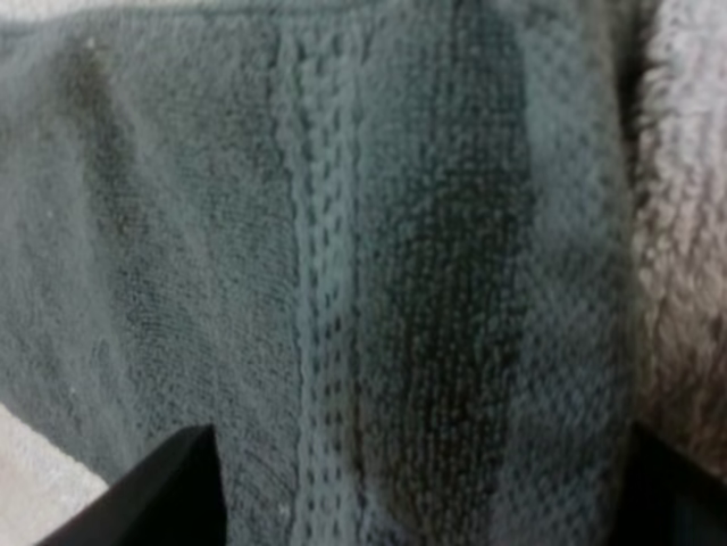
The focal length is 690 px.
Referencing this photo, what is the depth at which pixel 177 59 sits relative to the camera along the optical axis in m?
0.18

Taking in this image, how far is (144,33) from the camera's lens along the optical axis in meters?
0.19

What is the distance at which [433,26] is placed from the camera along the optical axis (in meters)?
0.12

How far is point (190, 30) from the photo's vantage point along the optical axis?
17.6 cm

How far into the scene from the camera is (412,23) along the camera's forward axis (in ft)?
0.42

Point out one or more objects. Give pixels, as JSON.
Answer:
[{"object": "woven band", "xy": [331, 286]}]

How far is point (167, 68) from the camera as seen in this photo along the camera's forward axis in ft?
0.60
